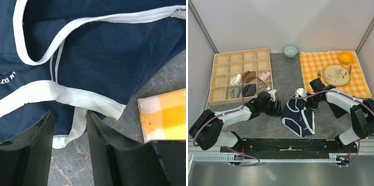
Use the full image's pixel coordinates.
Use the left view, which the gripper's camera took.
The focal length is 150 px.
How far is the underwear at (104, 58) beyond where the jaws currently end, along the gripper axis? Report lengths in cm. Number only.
2.7
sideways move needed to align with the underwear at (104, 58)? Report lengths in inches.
1.2 right
